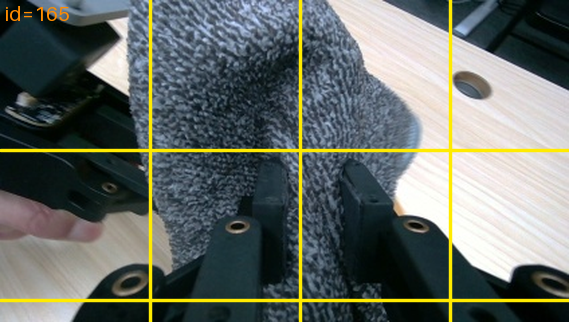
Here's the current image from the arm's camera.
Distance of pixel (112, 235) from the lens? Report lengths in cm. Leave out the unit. 23.3
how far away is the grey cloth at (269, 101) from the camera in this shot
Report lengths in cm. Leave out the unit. 9.3
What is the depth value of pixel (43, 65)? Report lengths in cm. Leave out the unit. 12.6
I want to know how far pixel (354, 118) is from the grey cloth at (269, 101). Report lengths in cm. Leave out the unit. 2.9
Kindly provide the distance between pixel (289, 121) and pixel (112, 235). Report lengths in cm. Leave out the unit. 21.0
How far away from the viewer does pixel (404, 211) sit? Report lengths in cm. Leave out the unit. 26.7
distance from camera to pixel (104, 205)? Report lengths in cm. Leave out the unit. 14.8
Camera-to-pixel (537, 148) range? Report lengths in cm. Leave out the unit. 32.3
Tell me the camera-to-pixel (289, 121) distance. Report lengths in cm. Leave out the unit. 9.3
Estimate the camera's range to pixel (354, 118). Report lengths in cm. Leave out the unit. 9.7
